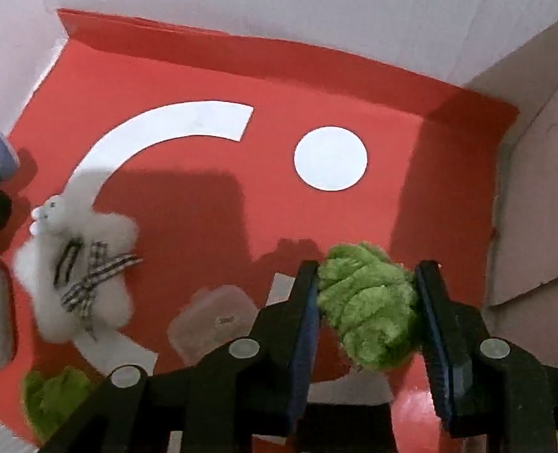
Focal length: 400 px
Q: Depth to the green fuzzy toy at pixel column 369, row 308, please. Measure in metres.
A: about 0.099 metres
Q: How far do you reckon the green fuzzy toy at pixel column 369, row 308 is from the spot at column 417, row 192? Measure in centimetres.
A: about 8.2 centimetres
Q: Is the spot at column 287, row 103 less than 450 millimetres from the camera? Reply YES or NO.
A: YES
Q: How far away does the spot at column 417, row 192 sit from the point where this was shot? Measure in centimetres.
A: about 16.2 centimetres
